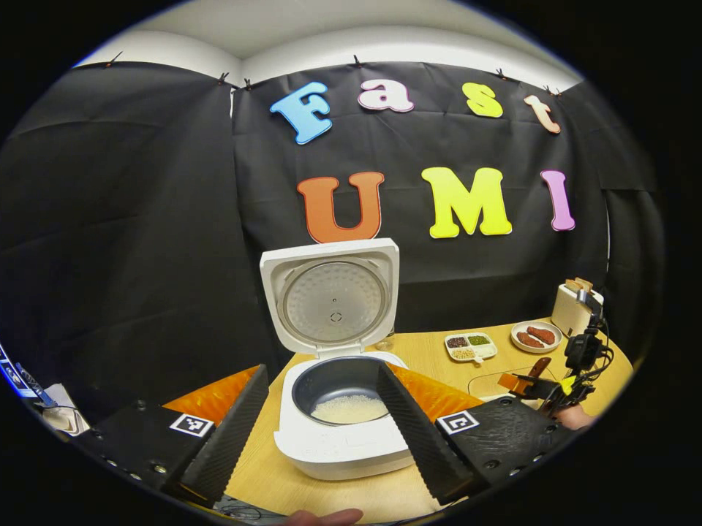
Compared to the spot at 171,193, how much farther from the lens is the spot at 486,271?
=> roughly 8.0 inches
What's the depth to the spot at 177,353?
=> roughly 21.7 inches
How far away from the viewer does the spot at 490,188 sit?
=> roughly 28.7 inches
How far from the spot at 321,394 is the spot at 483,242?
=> roughly 30.0 inches
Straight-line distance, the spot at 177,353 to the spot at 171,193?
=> roughly 23.7 inches
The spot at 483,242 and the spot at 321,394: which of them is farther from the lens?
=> the spot at 483,242
